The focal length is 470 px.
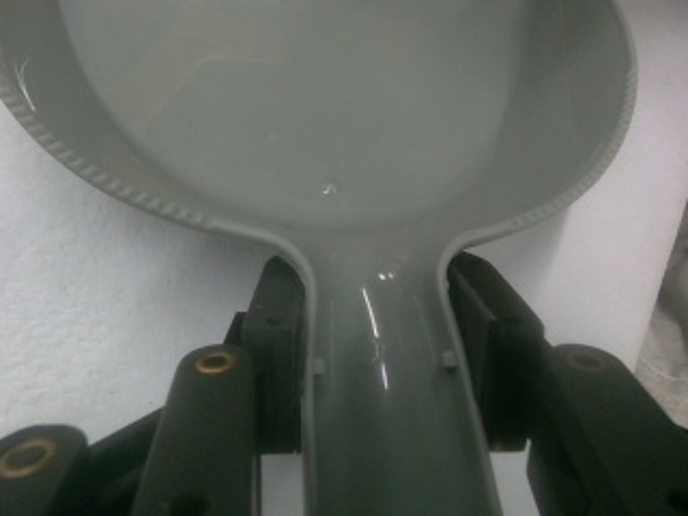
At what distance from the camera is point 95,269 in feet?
0.39

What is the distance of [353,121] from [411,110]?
21 millimetres

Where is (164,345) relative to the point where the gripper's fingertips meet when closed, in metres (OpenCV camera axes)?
(-0.052, 0.015, 0.004)

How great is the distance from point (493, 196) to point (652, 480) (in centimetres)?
8.5

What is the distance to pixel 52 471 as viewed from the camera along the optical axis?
0.05 meters

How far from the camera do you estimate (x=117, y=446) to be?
0.207ft

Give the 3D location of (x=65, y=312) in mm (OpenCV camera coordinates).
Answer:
(-70, 14, 115)

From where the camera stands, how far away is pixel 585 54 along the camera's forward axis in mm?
153

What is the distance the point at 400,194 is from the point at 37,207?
99mm

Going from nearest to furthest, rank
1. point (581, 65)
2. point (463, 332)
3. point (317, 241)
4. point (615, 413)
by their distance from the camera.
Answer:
1. point (615, 413)
2. point (463, 332)
3. point (317, 241)
4. point (581, 65)

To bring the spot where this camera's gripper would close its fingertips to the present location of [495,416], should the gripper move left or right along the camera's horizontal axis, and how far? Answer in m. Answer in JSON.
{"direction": "right", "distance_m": 0.019}

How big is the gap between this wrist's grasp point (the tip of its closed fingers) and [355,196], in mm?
29

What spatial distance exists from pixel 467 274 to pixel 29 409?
10.4 cm

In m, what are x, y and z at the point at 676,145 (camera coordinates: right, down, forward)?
(0.127, -0.043, 0.181)

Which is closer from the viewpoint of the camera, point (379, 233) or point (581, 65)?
point (379, 233)

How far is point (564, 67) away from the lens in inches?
6.11

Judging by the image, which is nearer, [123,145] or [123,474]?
[123,474]

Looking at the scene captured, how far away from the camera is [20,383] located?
10.7 centimetres

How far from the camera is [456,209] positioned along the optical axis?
123 mm

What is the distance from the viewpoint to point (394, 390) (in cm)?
7.9

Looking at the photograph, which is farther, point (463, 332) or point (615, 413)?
point (463, 332)

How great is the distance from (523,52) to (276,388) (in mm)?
151

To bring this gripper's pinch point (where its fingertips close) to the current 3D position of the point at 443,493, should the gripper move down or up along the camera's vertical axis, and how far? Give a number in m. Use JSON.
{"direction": "down", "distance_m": 0.027}

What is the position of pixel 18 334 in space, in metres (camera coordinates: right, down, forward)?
(-0.080, 0.019, 0.111)

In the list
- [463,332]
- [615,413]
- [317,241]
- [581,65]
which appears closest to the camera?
[615,413]

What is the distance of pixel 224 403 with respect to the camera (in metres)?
0.06

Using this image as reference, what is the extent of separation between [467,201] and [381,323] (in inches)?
2.14
